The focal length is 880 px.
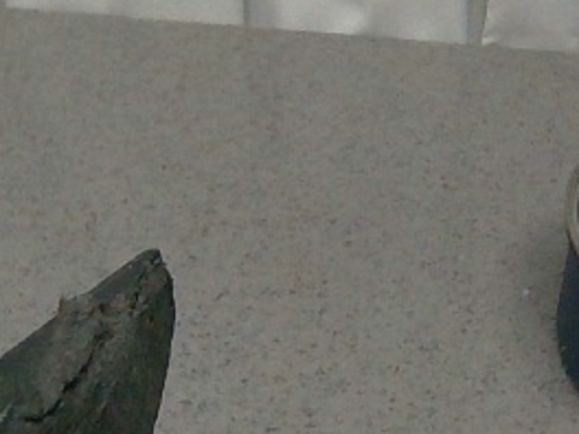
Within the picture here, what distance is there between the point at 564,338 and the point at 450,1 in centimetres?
34.0

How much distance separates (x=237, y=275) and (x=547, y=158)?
22.3cm

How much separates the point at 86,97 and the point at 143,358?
1.900ft

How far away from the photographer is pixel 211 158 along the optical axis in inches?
23.15

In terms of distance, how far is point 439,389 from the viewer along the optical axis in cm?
42.9

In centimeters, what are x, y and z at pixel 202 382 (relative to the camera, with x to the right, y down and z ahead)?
(-3.9, 7.8, 44.2)

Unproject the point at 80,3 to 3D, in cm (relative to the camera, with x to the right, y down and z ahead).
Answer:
(-17.0, -17.8, 74.9)

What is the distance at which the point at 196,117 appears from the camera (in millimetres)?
625

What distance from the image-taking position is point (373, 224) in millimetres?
528

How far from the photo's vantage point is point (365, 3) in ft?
2.270

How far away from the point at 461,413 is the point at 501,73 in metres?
0.324

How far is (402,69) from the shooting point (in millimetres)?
667

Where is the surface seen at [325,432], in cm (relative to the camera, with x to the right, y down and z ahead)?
(1.8, 9.8, 41.5)

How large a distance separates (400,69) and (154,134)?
191 mm

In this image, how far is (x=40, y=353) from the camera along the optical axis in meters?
0.086

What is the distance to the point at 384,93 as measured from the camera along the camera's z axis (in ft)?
2.108

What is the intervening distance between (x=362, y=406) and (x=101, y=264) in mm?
177

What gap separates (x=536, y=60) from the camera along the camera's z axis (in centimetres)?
66.9
